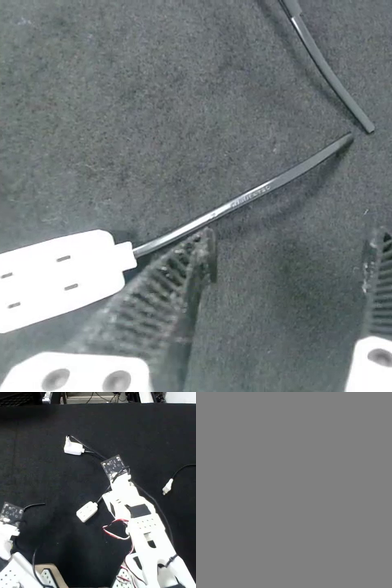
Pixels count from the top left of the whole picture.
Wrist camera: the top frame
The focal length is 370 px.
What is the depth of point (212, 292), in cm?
17.3
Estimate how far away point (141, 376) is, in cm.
7.5
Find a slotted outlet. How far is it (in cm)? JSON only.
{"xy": [55, 278], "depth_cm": 14.6}
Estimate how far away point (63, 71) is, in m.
0.183
